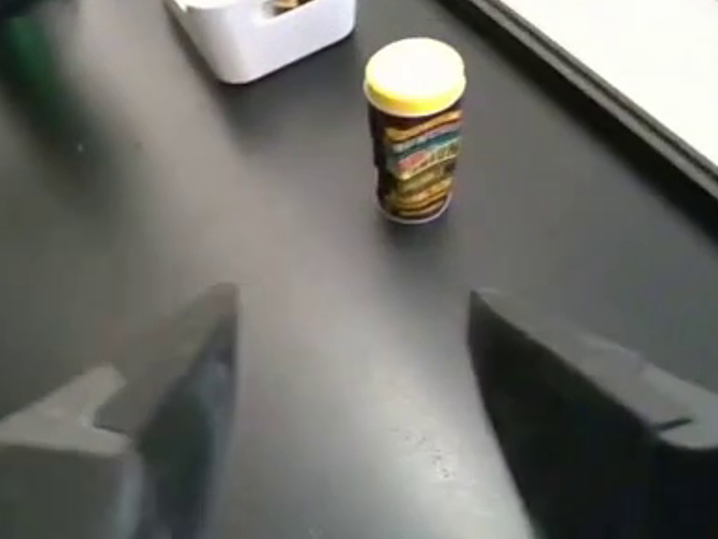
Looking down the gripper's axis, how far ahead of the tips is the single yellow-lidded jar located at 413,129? 22.5 centimetres
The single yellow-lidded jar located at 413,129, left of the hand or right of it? right
